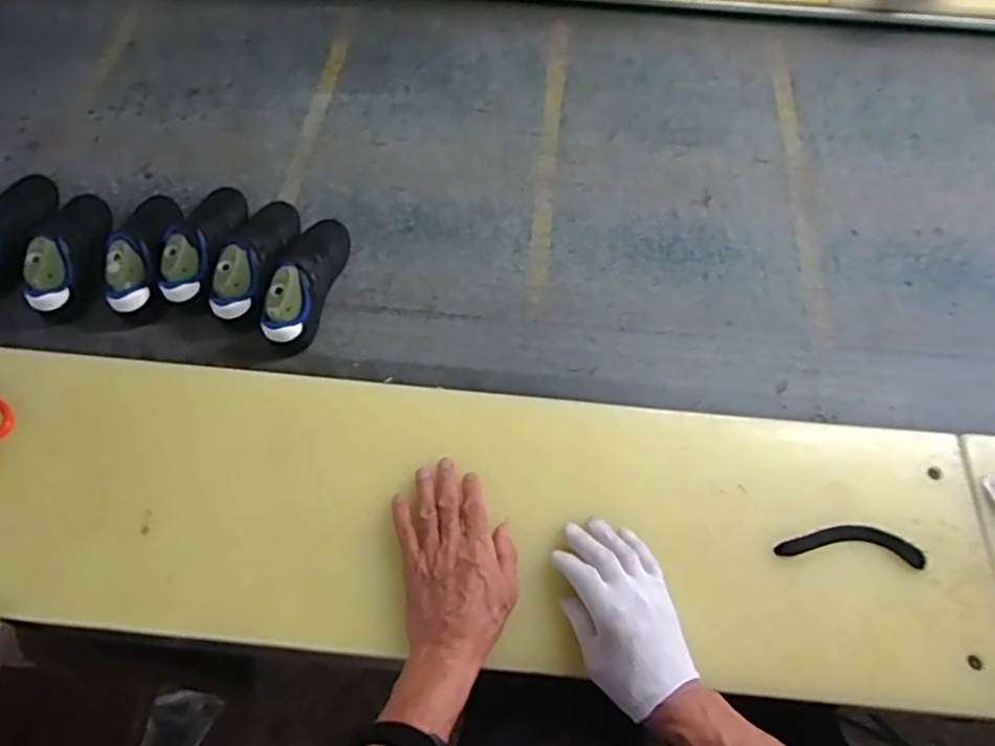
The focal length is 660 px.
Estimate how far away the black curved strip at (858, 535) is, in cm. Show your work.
Edges: (774, 547), (926, 562)
True size ≈ 14.6 cm
Size in the image = √((926 − 774)² + (562 − 547)²) = 153 px
Depth = focal length × true size / size in the image = 660 × 14.6 / 153 = 63.0 cm
